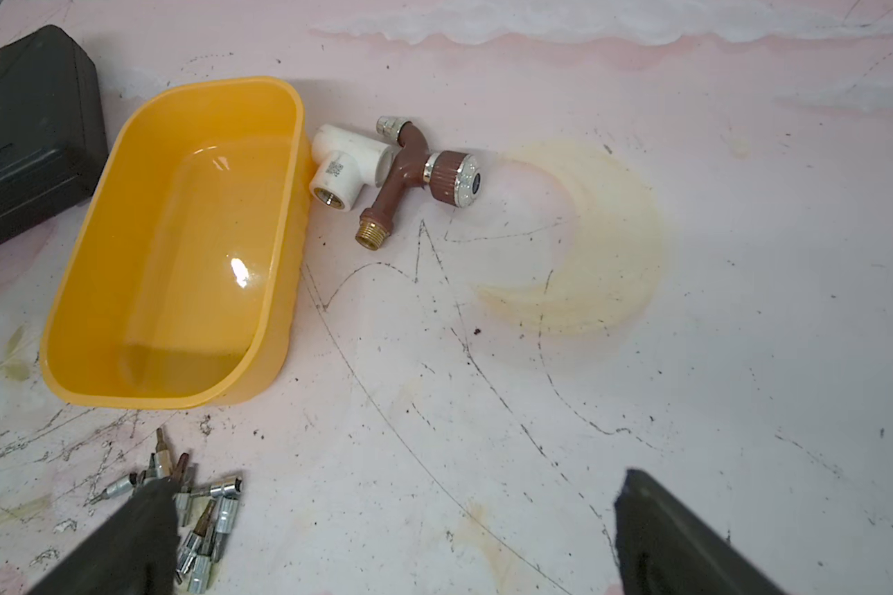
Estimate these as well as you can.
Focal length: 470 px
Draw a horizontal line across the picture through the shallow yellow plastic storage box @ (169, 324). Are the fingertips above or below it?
Below.
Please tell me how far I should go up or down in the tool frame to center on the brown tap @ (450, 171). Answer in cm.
2.7 centimeters down.
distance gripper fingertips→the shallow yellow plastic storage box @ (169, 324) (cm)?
32.8 centimeters.
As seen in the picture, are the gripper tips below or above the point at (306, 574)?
Above.
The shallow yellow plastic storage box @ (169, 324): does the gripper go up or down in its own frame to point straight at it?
Down.
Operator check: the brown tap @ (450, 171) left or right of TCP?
Right.
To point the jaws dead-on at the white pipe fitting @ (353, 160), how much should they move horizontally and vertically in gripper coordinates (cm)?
3.3 centimeters left, 2.9 centimeters down.
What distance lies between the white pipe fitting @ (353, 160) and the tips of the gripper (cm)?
29.4 centimeters.
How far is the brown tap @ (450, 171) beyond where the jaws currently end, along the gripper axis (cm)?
26.1 centimeters.
